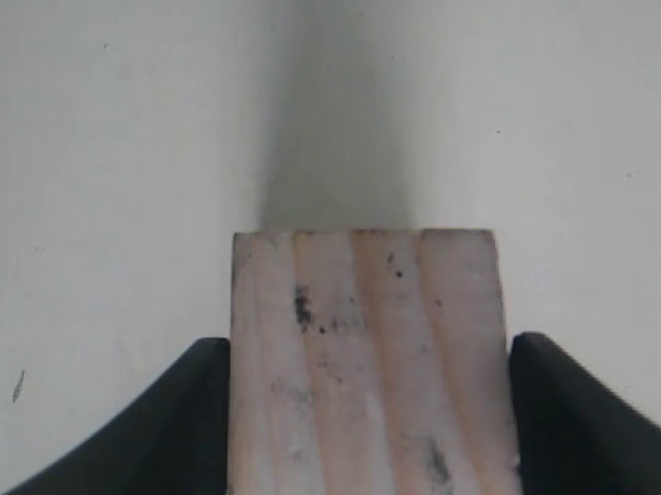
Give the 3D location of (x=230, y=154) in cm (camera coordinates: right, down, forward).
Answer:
(-4.9, -4.6, 32.5)

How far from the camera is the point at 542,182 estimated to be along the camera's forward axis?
32.5 centimetres

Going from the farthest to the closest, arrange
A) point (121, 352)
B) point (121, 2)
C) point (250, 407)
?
1. point (121, 2)
2. point (121, 352)
3. point (250, 407)

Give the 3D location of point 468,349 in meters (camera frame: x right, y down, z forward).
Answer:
(0.025, 0.019, 0.120)

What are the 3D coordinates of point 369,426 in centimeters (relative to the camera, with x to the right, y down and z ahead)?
(0.7, 3.0, 11.5)

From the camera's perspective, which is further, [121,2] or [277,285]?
[121,2]

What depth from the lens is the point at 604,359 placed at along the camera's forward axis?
1.018ft

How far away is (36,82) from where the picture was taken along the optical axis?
331 millimetres

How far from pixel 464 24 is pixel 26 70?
22.3 cm

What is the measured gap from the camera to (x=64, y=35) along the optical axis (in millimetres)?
335

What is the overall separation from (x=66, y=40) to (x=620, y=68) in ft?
0.933

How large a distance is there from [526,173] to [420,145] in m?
0.055

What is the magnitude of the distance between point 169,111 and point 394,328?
24.2 centimetres

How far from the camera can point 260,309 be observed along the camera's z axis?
121 millimetres

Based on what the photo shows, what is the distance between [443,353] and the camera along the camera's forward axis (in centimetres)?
11.9

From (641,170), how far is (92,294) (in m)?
0.273

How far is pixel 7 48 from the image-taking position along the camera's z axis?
33.3 cm

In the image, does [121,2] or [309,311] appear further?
[121,2]

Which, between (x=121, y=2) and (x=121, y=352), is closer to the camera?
(x=121, y=352)

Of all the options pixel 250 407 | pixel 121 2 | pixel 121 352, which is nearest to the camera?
pixel 250 407

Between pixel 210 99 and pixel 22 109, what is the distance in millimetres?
90

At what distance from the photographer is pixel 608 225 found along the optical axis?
32.1cm

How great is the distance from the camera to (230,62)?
333mm
